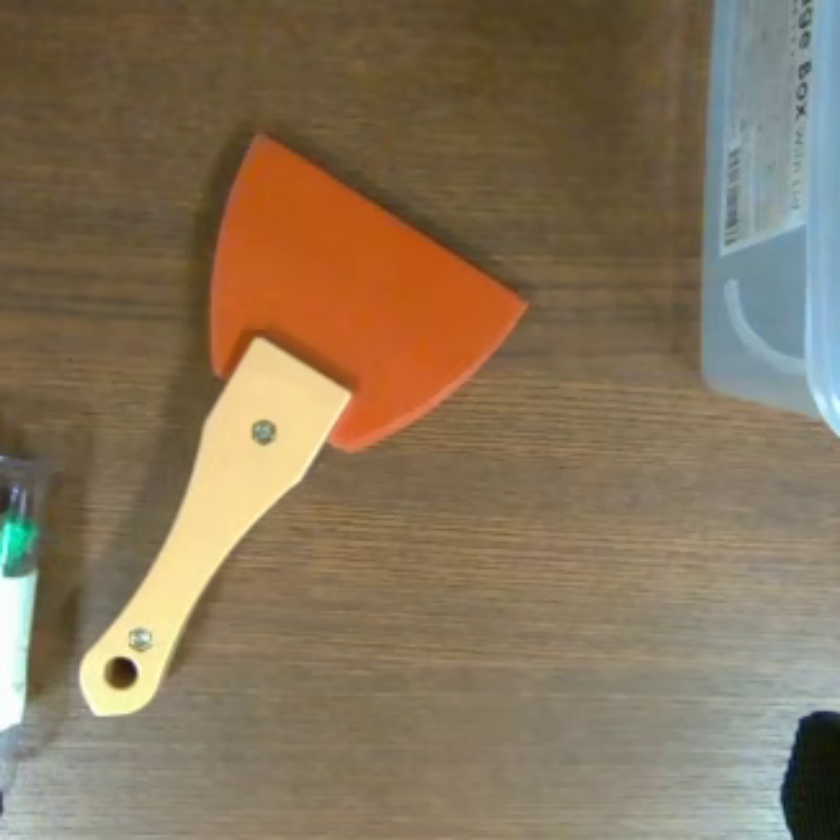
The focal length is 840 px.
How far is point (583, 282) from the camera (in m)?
0.265
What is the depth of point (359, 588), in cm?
27.4
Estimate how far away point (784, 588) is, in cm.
27.6
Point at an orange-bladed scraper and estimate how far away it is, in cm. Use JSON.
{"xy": [362, 320], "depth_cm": 25.7}
